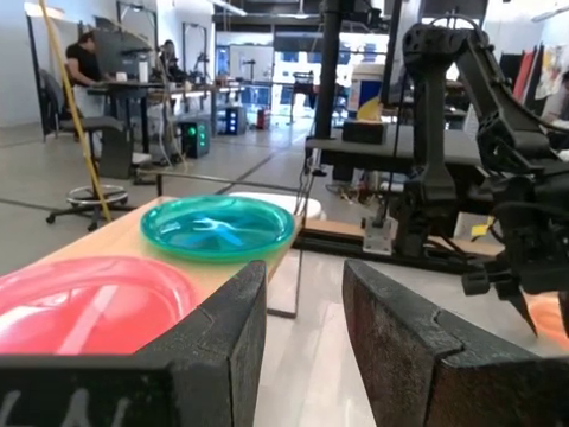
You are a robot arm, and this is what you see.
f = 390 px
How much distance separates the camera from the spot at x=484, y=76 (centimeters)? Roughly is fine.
53cm.
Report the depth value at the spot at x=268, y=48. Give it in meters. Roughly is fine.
5.25m.
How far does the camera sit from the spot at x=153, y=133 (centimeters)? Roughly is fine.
443cm.
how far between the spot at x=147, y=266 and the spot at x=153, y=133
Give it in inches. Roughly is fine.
176in.
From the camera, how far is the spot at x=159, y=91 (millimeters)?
4232mm.
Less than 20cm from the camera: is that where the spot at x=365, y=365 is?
Yes.
